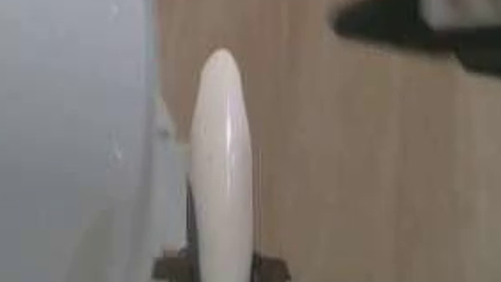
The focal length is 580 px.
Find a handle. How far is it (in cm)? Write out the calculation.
Position in the image: (222, 176)
Opposite edges: (190, 195), (253, 195)
Span in the image = 253 - 190 = 63 px
Physical span ≈ 1.8 cm
Distance from the camera = focal length × physical span / span in the image = 580 × 1.8 / 63 = 16.6 cm
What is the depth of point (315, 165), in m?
0.515
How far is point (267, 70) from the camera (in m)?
0.564
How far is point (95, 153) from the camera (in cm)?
22.1
